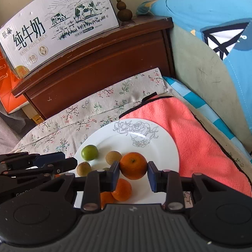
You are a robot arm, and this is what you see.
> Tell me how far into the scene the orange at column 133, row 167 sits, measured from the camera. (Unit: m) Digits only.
0.129
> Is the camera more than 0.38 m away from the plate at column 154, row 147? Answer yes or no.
No
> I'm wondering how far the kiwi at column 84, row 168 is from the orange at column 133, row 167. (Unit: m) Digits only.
0.136
